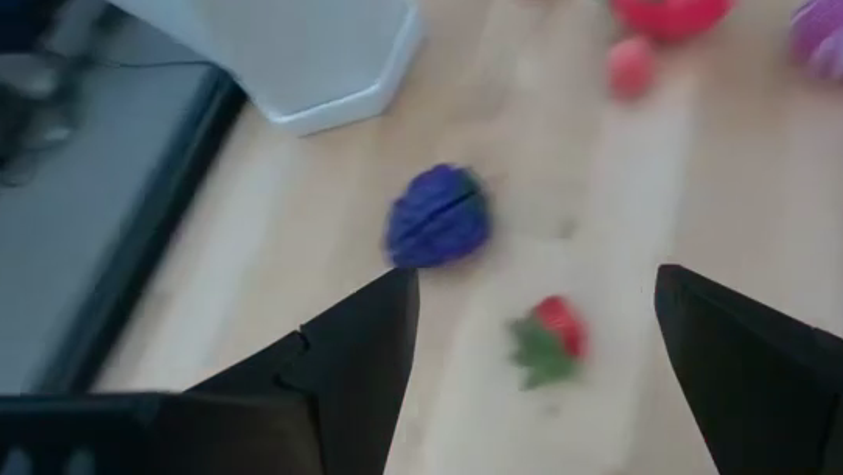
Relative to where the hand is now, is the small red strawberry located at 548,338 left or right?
Right
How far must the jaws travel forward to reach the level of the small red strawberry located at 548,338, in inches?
3.6 in
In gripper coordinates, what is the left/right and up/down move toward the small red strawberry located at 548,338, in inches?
Right 0.5 in, then down 3.0 in
